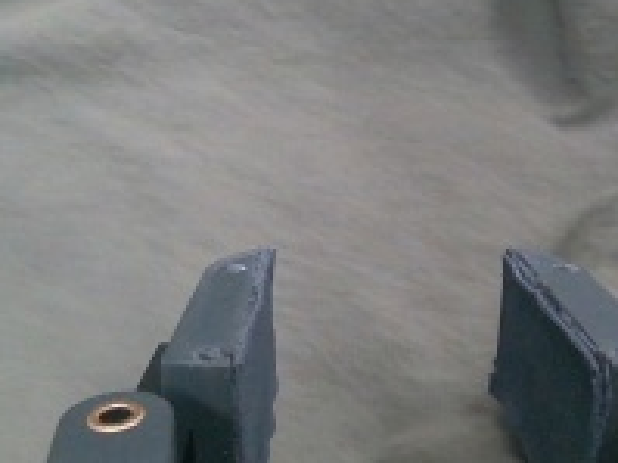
farther one between the surface at (20, 421) and the surface at (560, 17): the surface at (560, 17)
additional distance the surface at (1, 215) beyond the surface at (110, 358): 2.8 centimeters
range to the surface at (349, 10): 19.3 centimeters
the surface at (153, 82) depth from viewpoint: 18.9 centimeters
the surface at (1, 215) to the surface at (153, 82) straight line: 5.4 centimeters
depth to the surface at (91, 421): 6.8 centimeters
est. distance the surface at (110, 358) to the surface at (20, 421): 2.0 centimeters
